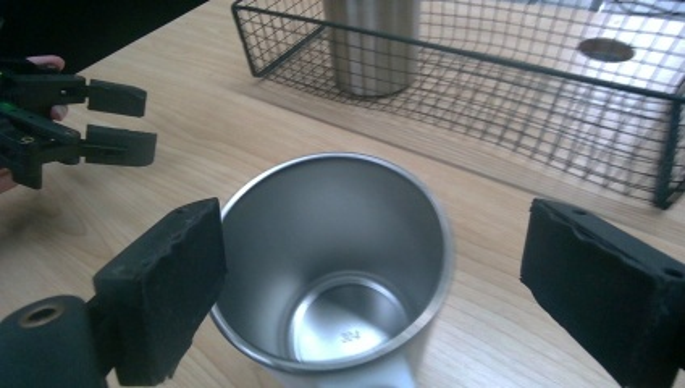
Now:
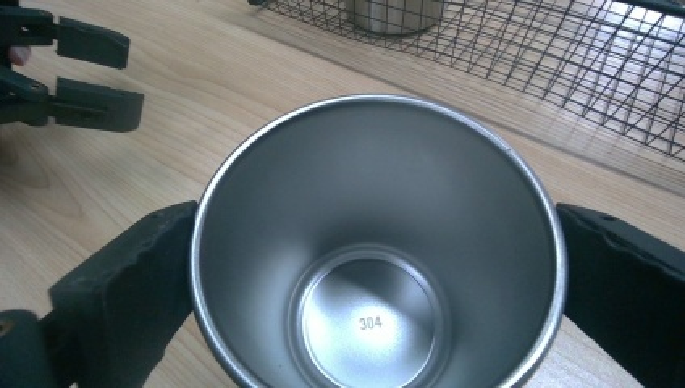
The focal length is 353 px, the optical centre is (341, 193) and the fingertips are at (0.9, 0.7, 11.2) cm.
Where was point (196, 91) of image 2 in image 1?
[208, 150]
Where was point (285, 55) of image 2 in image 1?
[282, 117]
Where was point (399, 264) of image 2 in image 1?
[374, 287]
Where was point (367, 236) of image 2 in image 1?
[347, 264]
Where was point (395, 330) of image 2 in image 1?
[371, 342]
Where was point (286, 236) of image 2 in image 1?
[281, 265]
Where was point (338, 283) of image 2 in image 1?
[325, 305]
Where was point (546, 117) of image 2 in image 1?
[502, 159]
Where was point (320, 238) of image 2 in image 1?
[308, 267]
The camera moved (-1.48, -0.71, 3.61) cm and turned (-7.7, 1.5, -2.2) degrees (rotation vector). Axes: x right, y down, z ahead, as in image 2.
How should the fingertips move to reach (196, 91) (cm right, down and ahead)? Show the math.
Same point in image 1: (208, 150)
Lens distortion: small
With the camera's turn undone = (208, 150) rotated by (7.7, -1.5, 2.2) degrees = (196, 95)
Parallax in y = 95 - 91 = 4 px, too small to triangulate
Depth by eye ~ 26.9 cm
Right of the camera ~ -11.2 cm
Down from the camera ~ -7.9 cm
From the fingertips = (right, down, depth) - fingertips = (-11.2, -7.9, 26.9) - (0.9, 0.7, 11.2) = (-12.1, -8.6, 15.7) cm
Between the fingers? no
